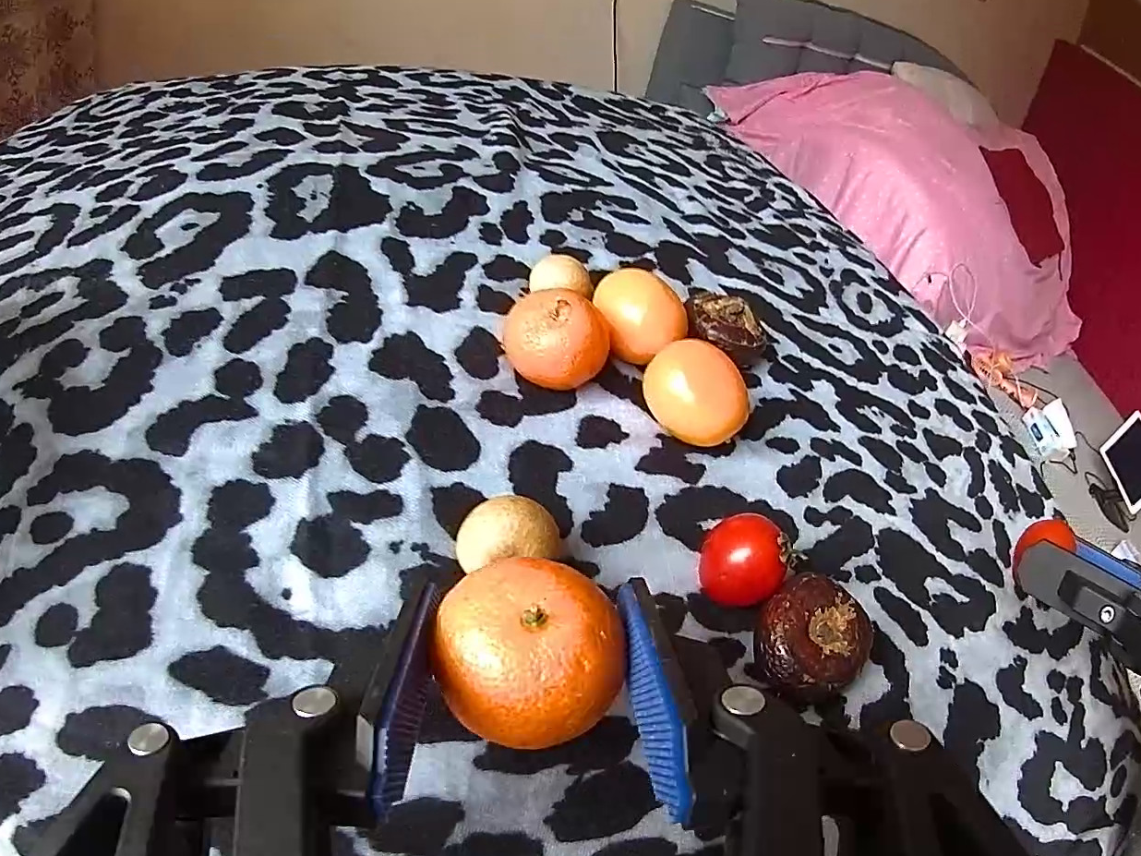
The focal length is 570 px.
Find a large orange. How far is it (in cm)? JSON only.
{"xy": [528, 652], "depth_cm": 10.0}
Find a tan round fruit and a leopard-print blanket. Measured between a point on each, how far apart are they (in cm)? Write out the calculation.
Tan round fruit: at (508, 532), depth ≈ 14.9 cm
Leopard-print blanket: at (208, 403), depth ≈ 17.5 cm
Gap across the image ≈ 11.2 cm
Depth gap = 17.5 - 14.9 = 2.6 cm
Distance = sqrt(gap across the image^2 + depth gap^2) = sqrt(11.2^2 + 2.6^2) = 11.5 cm
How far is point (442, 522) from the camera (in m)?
0.169
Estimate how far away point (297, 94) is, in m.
0.362
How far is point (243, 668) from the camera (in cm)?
12.6
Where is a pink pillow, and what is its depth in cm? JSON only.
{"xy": [900, 190], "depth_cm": 92.9}
